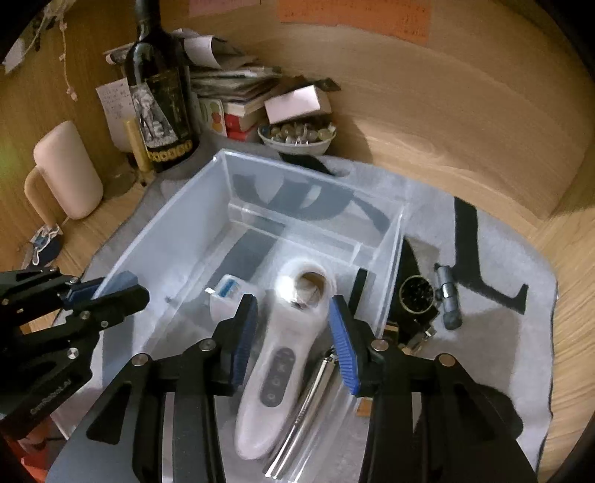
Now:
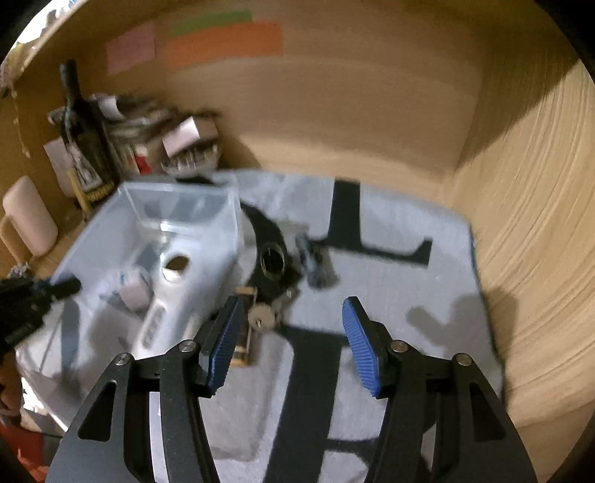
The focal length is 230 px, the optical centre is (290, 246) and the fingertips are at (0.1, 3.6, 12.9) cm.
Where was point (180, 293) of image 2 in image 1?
[314, 329]
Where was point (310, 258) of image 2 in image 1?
[448, 293]
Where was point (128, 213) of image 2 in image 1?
[219, 188]
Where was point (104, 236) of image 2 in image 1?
[185, 215]
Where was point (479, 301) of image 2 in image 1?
[550, 352]
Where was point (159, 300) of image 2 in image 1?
[280, 335]
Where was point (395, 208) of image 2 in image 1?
[506, 245]
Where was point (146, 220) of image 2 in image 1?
[238, 200]
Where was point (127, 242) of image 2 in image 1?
[212, 226]
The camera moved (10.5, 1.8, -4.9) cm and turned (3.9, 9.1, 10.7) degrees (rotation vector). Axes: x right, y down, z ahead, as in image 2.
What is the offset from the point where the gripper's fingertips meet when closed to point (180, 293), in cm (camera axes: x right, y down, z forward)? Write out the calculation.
In image 1: (314, 329)
Lens distortion: too large to triangulate
Estimated depth: about 18.5 cm
Right of the camera: about -9.8 cm
Down from the camera: about 4.2 cm
From the fingertips = (right, down, depth) - fingertips = (-9.8, 4.2, 18.5) - (0.1, 3.6, 12.9) = (-9.9, 0.6, 5.6) cm
Is that point where the fingertips would close? no
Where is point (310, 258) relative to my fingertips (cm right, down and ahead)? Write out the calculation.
In image 1: (448, 293)
Lens distortion: too large to triangulate
Estimated depth: about 23.7 cm
Right of the camera = (x - centre x) * depth / focal length = (310 - 290) * 23.7 / 230 = 2.1 cm
Down from the camera = (y - centre y) * depth / focal length = (258 - 246) * 23.7 / 230 = 1.2 cm
From the fingertips = (right, down, depth) - fingertips = (2.1, 1.2, 23.7) - (0.1, 3.6, 12.9) = (2.0, -2.4, 10.8) cm
Is that point where the fingertips would close? no
